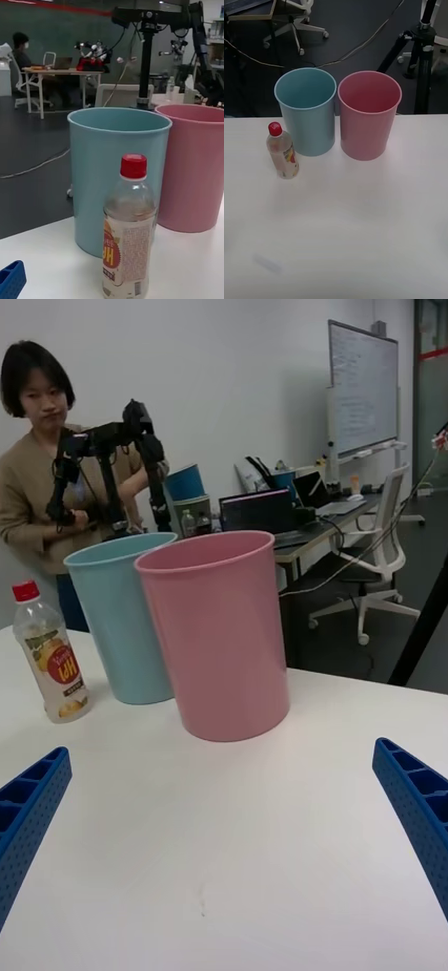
Operator: Estimate depth: the bottle at pixel (128, 235). Answer in a sentence.
Robot: Its depth is about 34.3 centimeters.
Operator: Estimate depth: the blue bin at pixel (108, 168). Answer in a sentence.
Robot: Its depth is about 41.6 centimeters.
Operator: Estimate depth: the pink bin at pixel (199, 165). Answer in a sentence.
Robot: Its depth is about 50.1 centimeters.
Operator: Estimate depth: the spot at pixel (36, 220). Answer in a sentence.
Robot: Its depth is about 214.5 centimeters.
